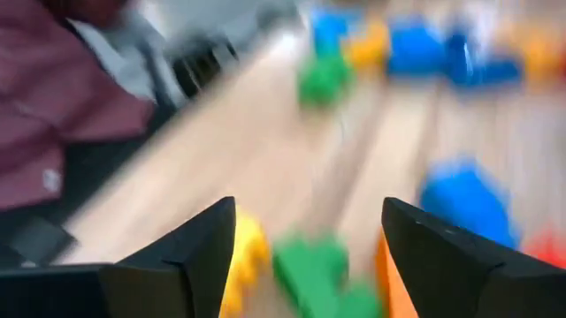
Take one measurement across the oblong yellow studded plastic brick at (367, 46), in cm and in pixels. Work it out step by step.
Physical size ≈ 5.0 cm
Edge pixels: (343, 50), (389, 43)
Size in pixels = √((389 − 343)² + (50 − 43)²) = 47 px
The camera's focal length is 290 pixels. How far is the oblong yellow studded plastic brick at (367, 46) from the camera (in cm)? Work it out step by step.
Distance = focal length × physical size ÷ size in pixels = 290 × 5.0 ÷ 47 = 30.9 cm
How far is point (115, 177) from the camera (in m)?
0.25
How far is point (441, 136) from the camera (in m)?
0.26
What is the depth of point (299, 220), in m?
0.21
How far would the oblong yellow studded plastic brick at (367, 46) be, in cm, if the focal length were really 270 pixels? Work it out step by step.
Distance = focal length × physical size ÷ size in pixels = 270 × 5.0 ÷ 47 = 28.7 cm
